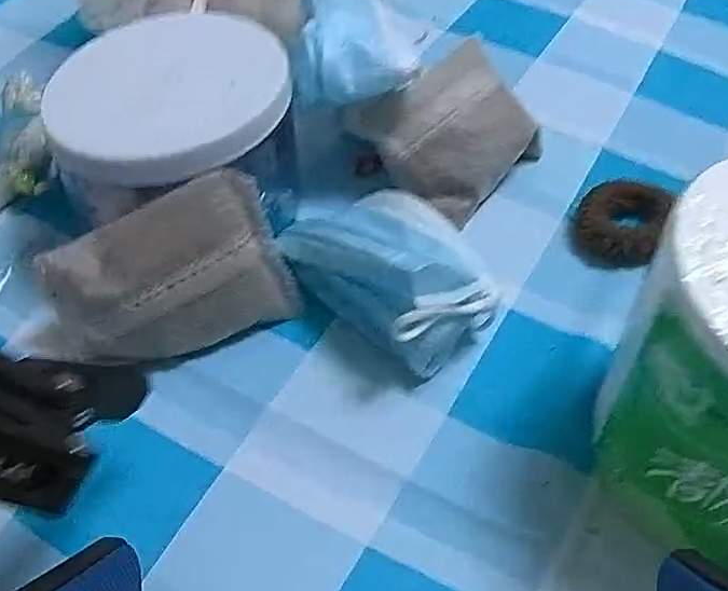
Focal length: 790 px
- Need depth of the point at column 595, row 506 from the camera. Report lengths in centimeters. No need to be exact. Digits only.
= 26
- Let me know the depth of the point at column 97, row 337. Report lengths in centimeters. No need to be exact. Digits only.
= 29
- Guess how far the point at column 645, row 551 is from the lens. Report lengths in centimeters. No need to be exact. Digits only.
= 25
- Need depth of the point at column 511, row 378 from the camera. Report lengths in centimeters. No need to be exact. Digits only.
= 29
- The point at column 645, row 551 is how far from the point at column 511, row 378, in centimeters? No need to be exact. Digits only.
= 8
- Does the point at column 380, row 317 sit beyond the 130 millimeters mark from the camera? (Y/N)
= Y
